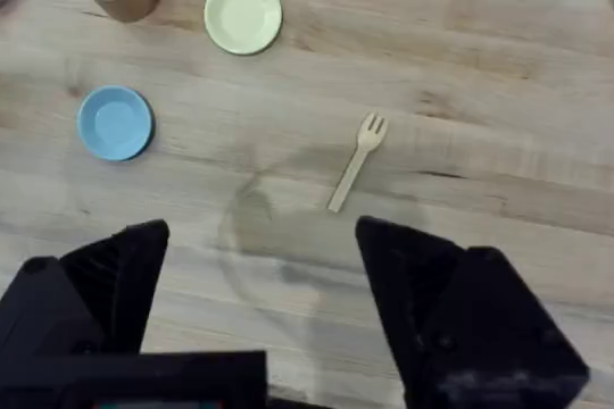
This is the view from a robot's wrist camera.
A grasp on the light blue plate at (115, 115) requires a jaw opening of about 7.9 centimetres.
